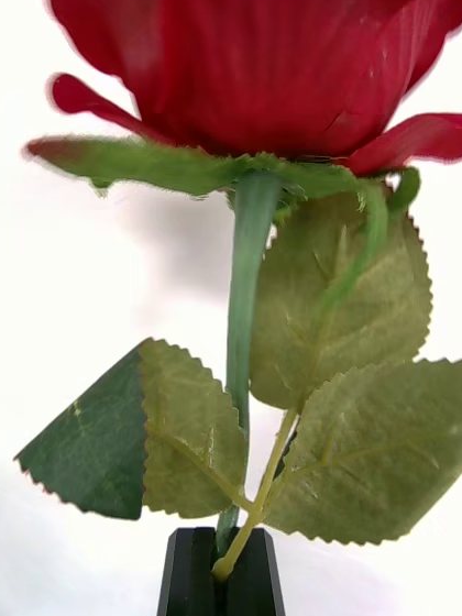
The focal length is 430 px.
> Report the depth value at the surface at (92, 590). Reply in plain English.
The camera sees the surface at (92, 590) at a depth of 0.166 meters.
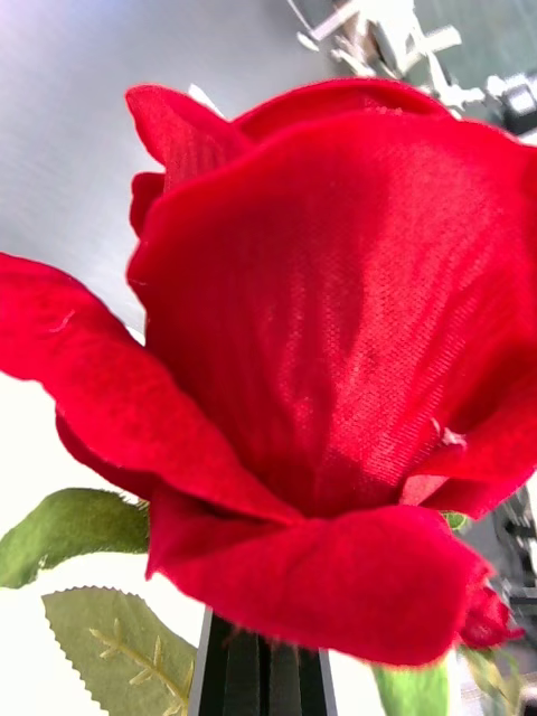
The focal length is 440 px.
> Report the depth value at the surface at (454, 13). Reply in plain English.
The camera sees the surface at (454, 13) at a depth of 3.607 meters.
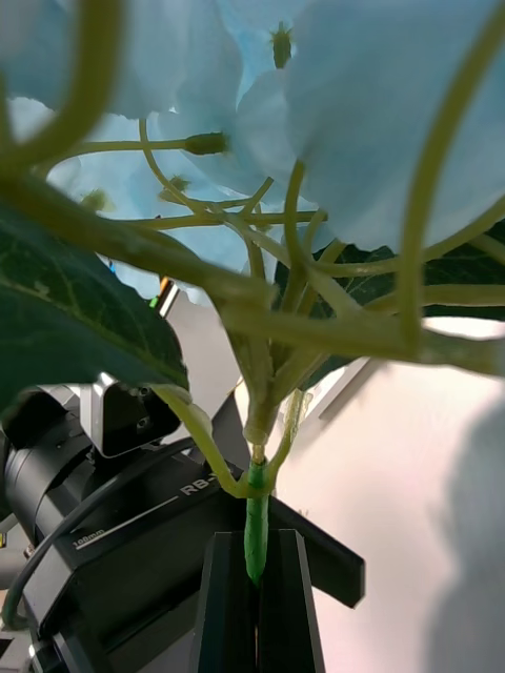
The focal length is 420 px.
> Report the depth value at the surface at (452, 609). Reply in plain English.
The camera sees the surface at (452, 609) at a depth of 0.423 meters.
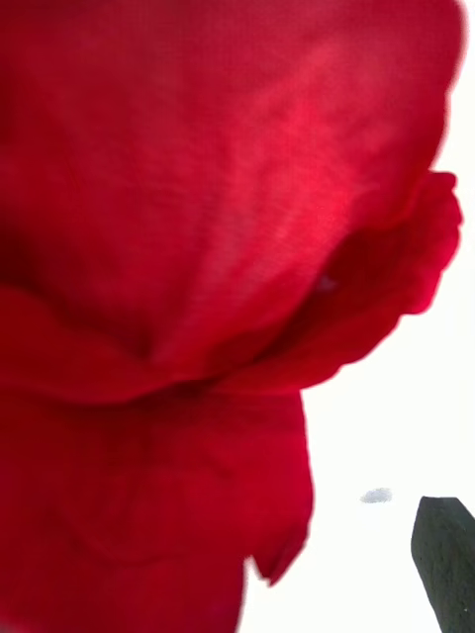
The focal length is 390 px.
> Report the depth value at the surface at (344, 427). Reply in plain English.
The camera sees the surface at (344, 427) at a depth of 0.101 meters.
